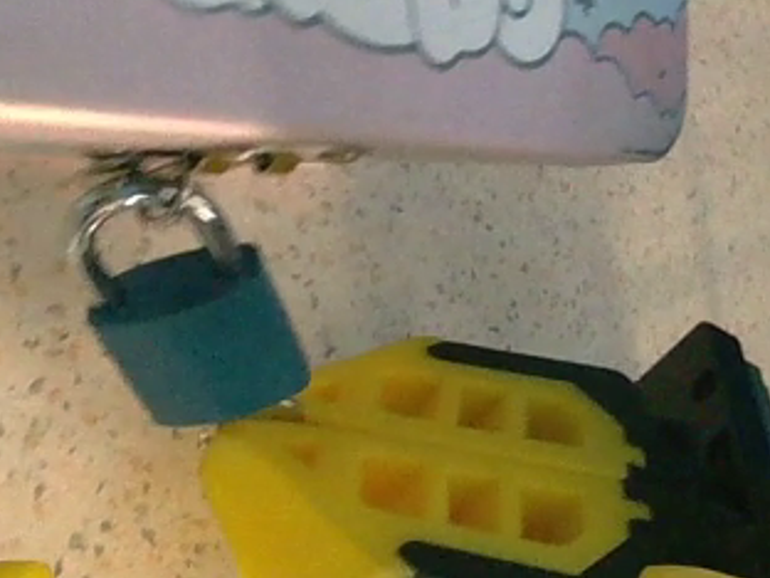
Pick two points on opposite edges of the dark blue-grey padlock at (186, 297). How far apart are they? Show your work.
Actual size ≈ 2.4 cm
Opposite edges: (99, 336), (261, 264)
Size in the image = √((261 - 99)² + (336 - 264)²) = 177 px
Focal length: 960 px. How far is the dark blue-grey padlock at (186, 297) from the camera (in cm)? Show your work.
Distance = focal length × actual size / size in the image = 960 × 2.4 / 177 = 13.0 cm
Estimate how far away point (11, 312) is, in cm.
15.0
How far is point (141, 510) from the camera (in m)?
0.169
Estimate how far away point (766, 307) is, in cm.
42.1
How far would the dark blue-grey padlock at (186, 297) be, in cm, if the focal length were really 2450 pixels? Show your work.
Distance = focal length × actual size / size in the image = 2450 × 2.4 / 177 = 33.2 cm
